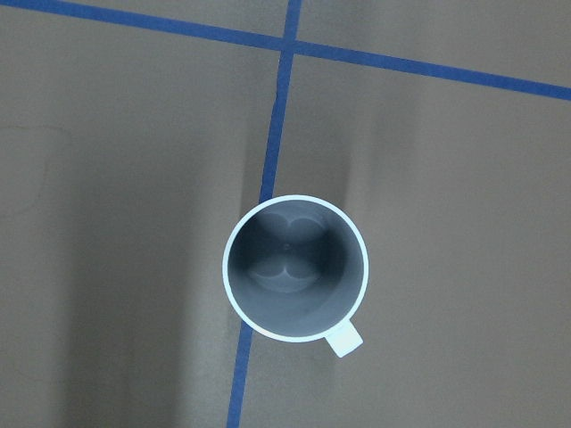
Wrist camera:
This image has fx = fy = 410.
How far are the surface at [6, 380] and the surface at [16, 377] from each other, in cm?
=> About 0.8cm
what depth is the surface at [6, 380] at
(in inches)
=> About 12.4in
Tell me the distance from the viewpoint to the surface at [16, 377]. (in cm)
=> About 31.6cm
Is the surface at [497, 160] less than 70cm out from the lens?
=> Yes
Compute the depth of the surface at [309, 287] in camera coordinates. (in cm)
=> About 32.2cm
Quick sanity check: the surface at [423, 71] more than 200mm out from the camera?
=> Yes
